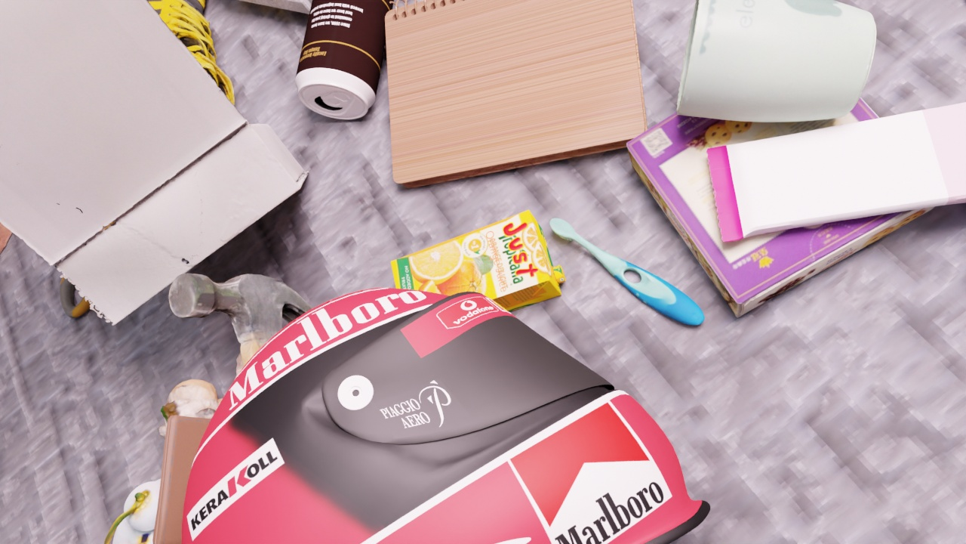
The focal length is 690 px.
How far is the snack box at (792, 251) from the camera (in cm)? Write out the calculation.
Endpoints: (674, 228), (876, 114)
True size ≈ 16.1 cm
Size in the image = √((876 − 674)² + (228 − 114)²) = 232 px
Depth = focal length × true size ÷ size in the image = 690 × 16.1 ÷ 232 = 47.9 cm
